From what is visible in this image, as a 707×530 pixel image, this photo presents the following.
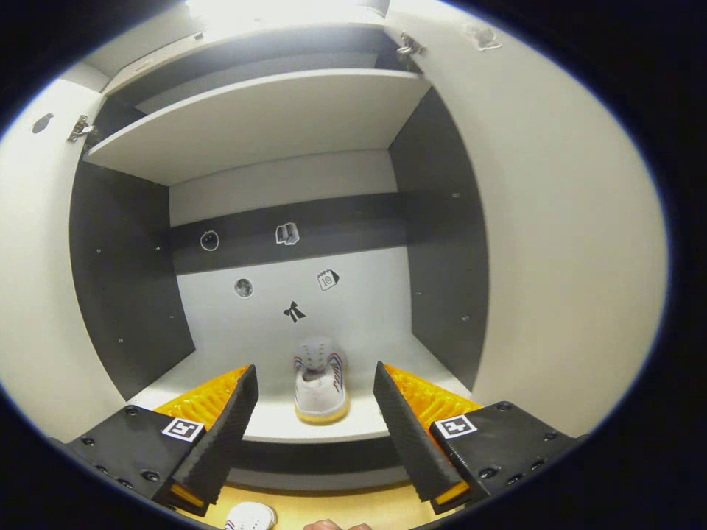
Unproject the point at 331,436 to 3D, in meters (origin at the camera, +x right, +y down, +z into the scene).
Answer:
(-0.013, 0.201, 0.182)

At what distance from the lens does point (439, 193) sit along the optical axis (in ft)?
0.939

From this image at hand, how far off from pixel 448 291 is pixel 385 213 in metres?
0.213

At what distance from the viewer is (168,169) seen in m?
0.293

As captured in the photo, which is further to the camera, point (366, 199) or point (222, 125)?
point (366, 199)

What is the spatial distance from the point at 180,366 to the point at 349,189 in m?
0.512

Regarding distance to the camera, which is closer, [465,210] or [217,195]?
[465,210]

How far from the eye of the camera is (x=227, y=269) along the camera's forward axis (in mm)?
408

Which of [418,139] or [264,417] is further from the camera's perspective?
[418,139]

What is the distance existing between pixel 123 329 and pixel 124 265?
116 mm

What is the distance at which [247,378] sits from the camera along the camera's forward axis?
116mm

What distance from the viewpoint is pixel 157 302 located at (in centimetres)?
31.5

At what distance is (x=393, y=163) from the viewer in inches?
16.72

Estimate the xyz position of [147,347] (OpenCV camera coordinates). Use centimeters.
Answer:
(-33.5, 15.9, 25.7)

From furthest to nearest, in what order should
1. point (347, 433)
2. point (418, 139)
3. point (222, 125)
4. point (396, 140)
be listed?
1. point (396, 140)
2. point (418, 139)
3. point (222, 125)
4. point (347, 433)

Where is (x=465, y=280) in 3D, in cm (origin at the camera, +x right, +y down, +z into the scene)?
(13.4, 1.9, 25.8)

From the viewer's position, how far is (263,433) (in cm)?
18.1

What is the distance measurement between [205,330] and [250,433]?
0.312m

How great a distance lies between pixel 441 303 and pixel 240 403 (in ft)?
0.999

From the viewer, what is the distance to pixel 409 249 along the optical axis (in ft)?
1.441

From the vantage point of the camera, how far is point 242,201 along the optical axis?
0.402 metres

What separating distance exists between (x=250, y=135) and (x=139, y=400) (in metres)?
0.486

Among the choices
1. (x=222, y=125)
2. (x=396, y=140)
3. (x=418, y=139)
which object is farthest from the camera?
(x=396, y=140)
